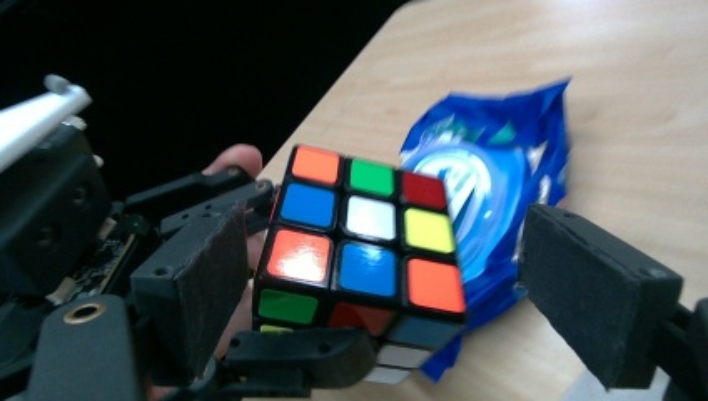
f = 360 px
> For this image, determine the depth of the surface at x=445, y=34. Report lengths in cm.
45.9 cm
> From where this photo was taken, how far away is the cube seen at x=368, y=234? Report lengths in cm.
9.0 cm
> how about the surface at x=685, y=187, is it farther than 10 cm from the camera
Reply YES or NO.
YES
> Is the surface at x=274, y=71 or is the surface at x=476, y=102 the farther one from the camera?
The surface at x=274, y=71
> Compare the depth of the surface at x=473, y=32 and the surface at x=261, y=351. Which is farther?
The surface at x=473, y=32
